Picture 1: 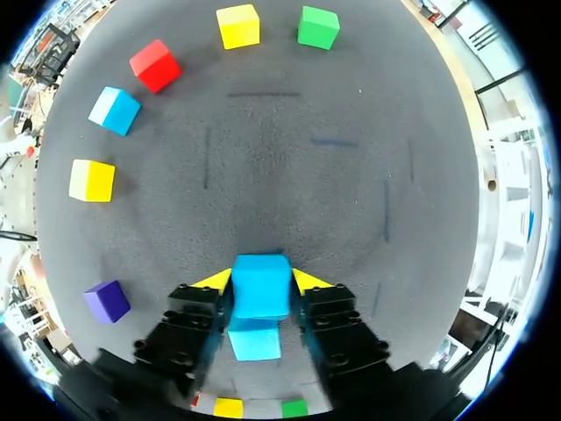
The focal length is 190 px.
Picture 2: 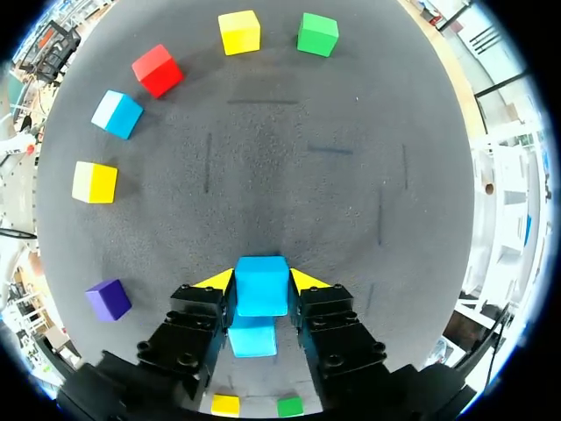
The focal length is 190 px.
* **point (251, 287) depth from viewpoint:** 92 mm.
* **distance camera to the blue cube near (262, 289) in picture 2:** 93 mm.
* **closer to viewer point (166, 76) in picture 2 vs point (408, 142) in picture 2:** Point (166, 76) in picture 2.
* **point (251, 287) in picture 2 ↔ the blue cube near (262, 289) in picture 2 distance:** 6 mm.
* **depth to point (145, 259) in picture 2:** 118 mm.
